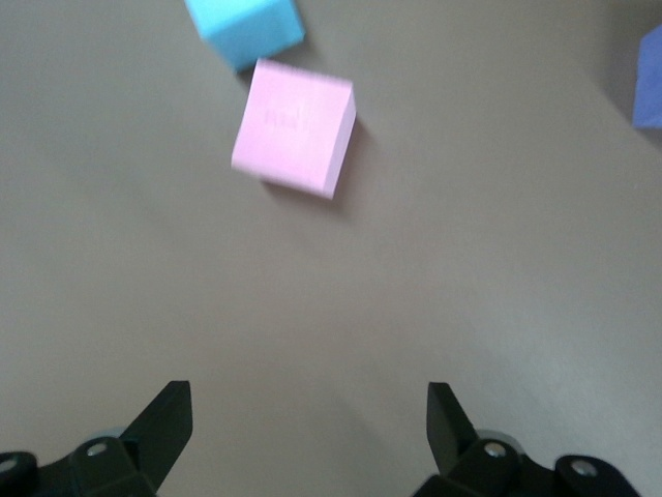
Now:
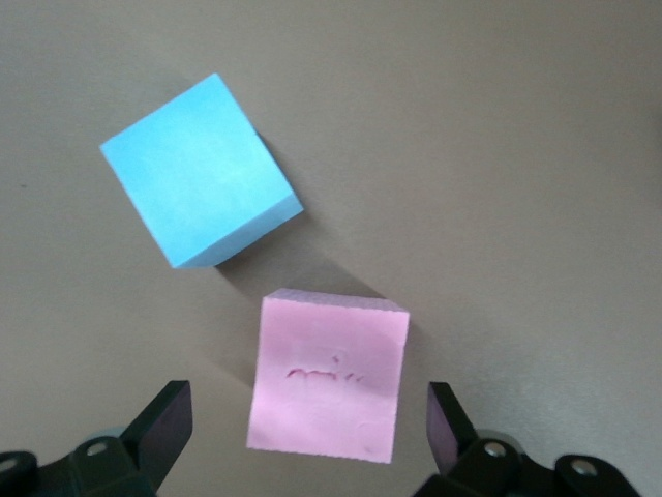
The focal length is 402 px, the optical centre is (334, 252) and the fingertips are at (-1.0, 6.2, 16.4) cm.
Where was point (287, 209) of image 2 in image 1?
[287, 20]
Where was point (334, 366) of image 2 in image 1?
[296, 114]
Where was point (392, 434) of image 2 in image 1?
[327, 169]
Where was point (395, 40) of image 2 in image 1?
out of view
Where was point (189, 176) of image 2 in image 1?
out of view
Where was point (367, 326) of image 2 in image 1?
[322, 93]
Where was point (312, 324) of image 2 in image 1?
[285, 86]
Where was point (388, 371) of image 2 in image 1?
[331, 124]
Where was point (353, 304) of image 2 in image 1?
[315, 78]
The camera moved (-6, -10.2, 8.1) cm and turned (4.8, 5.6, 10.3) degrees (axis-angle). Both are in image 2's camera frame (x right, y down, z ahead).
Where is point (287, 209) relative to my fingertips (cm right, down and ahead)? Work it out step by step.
Same point in image 1: (287, 20)
Lens distortion: small
With the camera's turn undone = (287, 20) rotated by (-4.8, -5.6, -10.3) degrees = (212, 74)
Parallax in y = 74 - 209 = -135 px
Pixels from centre = 74 - 252 = -178 px
Depth = (focal length × move down - pixels from centre × move ahead) / parallax = (402 × (-10.2) - (-178) × 8.1) / (-135) = (-4100.4 - (-1441.8)) / (-135) = -2658.6 / (-135) = 19.7 cm
Right of the camera = (x - centre x) × depth / focal length = (287 - 334) × 19.7 / 402 = -2.3 cm
Down from the camera = (y - centre y) × depth / focal length = (209 - 252) × 19.7 / 402 = -2.1 cm
Offset = (right, down, depth) - fingertips = (-2.3, -2.1, 19.7) - (-1.0, 6.2, 16.4) = (-1.3, -8.3, 3.3) cm
Between the fingers? no
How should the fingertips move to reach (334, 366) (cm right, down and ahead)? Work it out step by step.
Same point in image 1: (296, 114)
Lens distortion: small
With the camera's turn undone = (296, 114) rotated by (-4.8, -5.6, -10.3) degrees = (236, 161)
Parallax in y = 161 - 366 = -205 px
Pixels from centre = 161 - 252 = -91 px
Depth = (focal length × move down - pixels from centre × move ahead) / parallax = (402 × (-10.2) - (-91) × 8.1) / (-205) = (-4100.4 - (-737.1)) / (-205) = -3363.3 / (-205) = 16.4 cm
Right of the camera = (x - centre x) × depth / focal length = (334 - 334) × 16.4 / 402 = 0.0 cm
Down from the camera = (y - centre y) × depth / focal length = (366 - 252) × 16.4 / 402 = 4.7 cm
Offset = (right, down, depth) - fingertips = (0.0, 4.7, 16.4) - (-1.0, 6.2, 16.4) = (1.0, -1.5, 0.0) cm
Between the fingers? maybe
